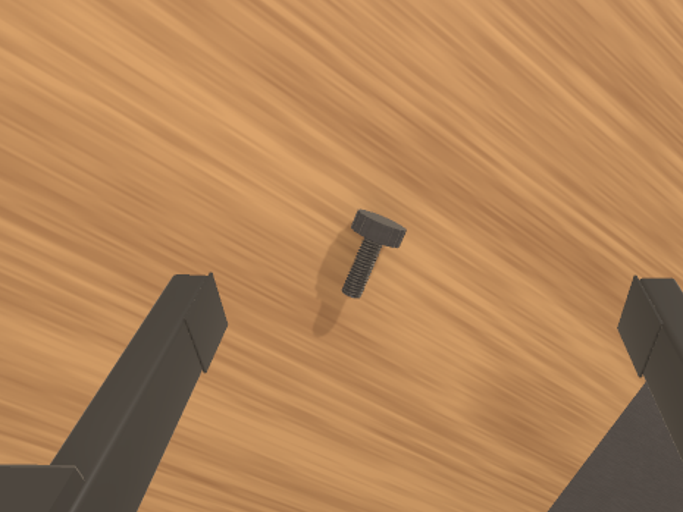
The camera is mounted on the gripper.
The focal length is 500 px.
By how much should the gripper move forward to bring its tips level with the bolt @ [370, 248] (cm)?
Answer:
4.9 cm from the fingertips.
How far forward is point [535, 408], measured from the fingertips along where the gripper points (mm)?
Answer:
Approximately 51 mm.
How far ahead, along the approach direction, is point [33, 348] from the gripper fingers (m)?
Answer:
0.023 m along the approach axis.
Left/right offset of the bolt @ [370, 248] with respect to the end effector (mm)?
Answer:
It's 18 mm left.
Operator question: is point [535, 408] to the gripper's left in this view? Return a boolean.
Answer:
False
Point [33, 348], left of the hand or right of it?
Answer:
For point [33, 348], it's left.
